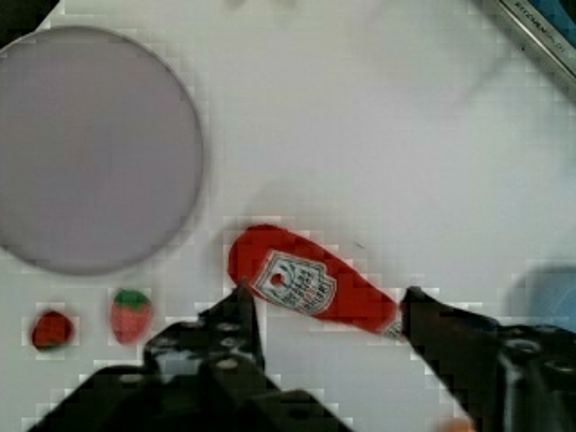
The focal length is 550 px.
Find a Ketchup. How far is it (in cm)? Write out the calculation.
Position in the image: (312, 288)
Edge pixels: (304, 314), (334, 254)
Size in the image = sqrt((334 - 304)^2 + (314 - 254)^2) = 67 px
Real size ≈ 6.8 cm
Depth = focal length * real size / size in the image = 550 * 6.8 / 67 = 55.8 cm
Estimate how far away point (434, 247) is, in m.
0.603
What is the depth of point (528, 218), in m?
0.612
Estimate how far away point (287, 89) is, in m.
0.599
